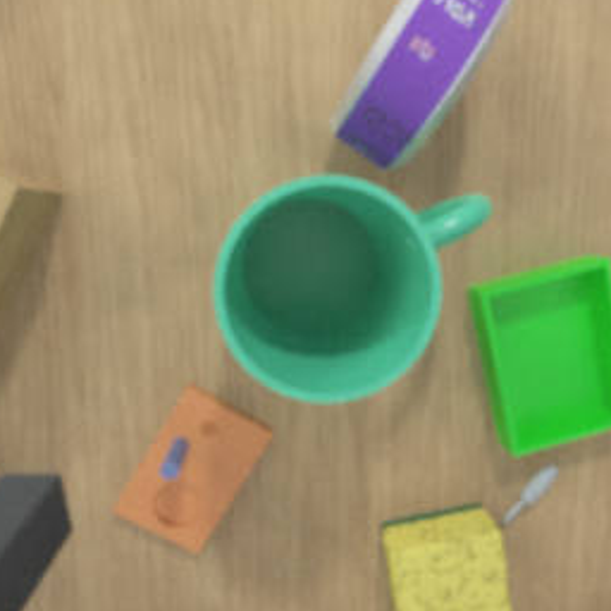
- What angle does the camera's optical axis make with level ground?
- 82°.
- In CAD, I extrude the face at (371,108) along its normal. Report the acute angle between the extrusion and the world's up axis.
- 50°.
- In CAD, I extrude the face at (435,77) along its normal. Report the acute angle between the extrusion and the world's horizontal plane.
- 71°.
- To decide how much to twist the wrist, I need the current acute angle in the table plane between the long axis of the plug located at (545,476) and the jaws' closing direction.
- 48°.
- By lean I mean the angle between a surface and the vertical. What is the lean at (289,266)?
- 90°.
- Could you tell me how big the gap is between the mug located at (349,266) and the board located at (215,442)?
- 4 cm.
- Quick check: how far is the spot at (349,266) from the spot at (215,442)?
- 11 cm.
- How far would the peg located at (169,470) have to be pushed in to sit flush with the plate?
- 3 cm.
